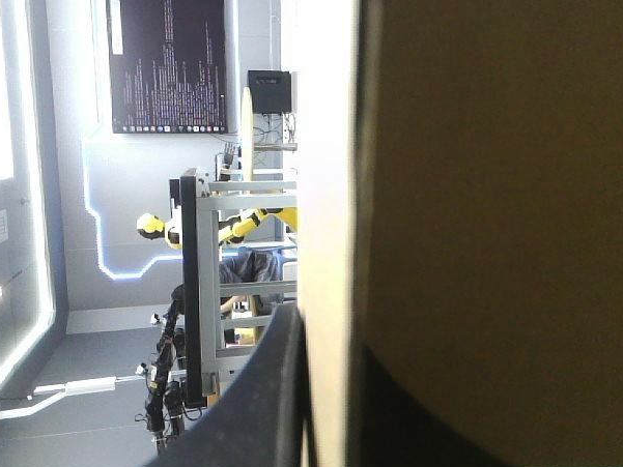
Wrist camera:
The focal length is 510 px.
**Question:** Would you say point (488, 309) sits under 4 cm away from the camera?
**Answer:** no

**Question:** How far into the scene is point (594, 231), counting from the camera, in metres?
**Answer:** 0.084 m

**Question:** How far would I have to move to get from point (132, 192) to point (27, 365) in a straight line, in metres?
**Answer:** 1.564 m

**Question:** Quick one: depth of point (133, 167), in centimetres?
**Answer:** 435.4 cm

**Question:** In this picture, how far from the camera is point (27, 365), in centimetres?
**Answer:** 404.0 cm

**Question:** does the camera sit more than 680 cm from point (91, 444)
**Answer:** no

